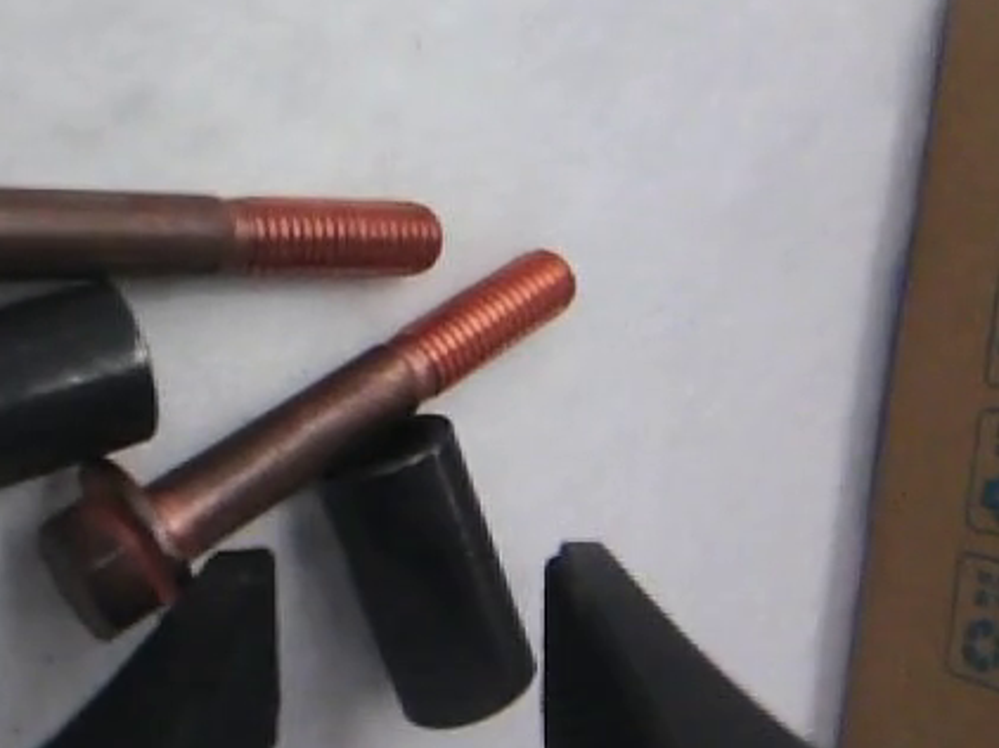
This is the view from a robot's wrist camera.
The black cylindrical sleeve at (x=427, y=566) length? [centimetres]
3.5 cm
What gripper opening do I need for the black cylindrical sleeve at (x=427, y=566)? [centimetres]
1.7 cm
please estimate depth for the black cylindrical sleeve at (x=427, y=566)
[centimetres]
13.1 cm
